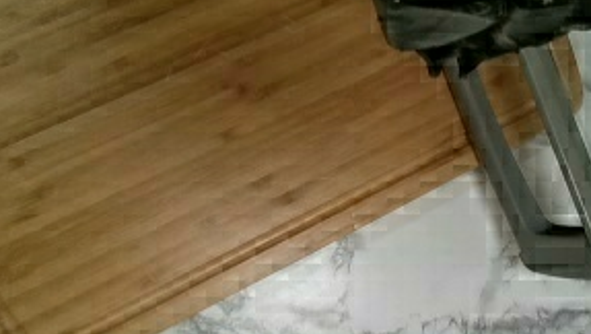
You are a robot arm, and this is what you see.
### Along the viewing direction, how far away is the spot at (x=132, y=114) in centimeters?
39.5 centimeters

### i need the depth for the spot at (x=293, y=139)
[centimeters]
40.1 centimeters

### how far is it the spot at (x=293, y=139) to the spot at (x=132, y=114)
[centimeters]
9.9 centimeters

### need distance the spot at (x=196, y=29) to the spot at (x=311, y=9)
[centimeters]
7.4 centimeters

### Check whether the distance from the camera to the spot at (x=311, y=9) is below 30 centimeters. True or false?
false

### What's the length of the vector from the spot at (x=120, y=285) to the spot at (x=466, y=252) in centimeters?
22.1 centimeters

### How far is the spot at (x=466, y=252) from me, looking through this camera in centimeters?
41.9 centimeters

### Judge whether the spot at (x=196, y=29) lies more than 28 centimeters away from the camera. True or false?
true

